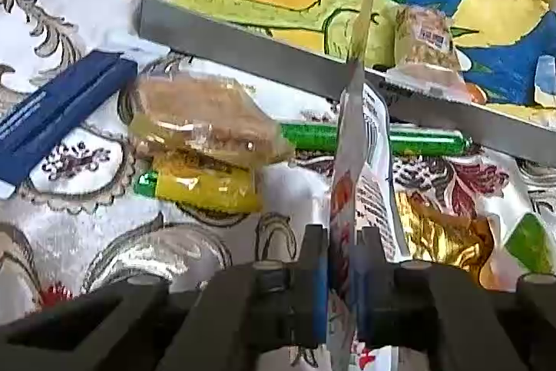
[request] In a copy of this image mirrored left-to-right, is the green stick located at (415, 140) to the left or right of the yellow pack located at (203, 188)? Return JSON.
[reply] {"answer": "left"}
[request] If this photo were flipped left-to-right, would the green stick located at (415, 140) appear to the right or left of the yellow pack located at (203, 188)? Return JSON.
[reply] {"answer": "left"}
[request] If you stood in front of the camera looking at it, would the blue carton located at (42, 124) be on your right? Return JSON.
[reply] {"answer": "yes"}
[request] To tow the blue carton located at (42, 124) toward the nearer side edge of the picture, do you pull it left? Return JSON.
[reply] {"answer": "yes"}
